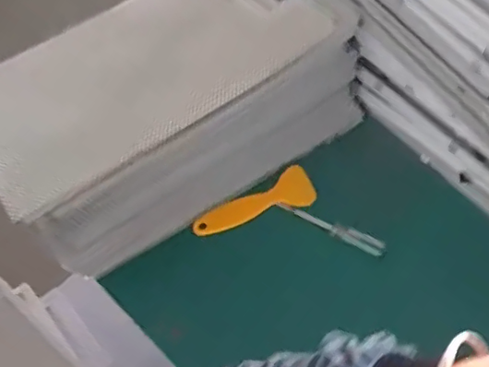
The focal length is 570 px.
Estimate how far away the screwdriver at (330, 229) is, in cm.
56.0
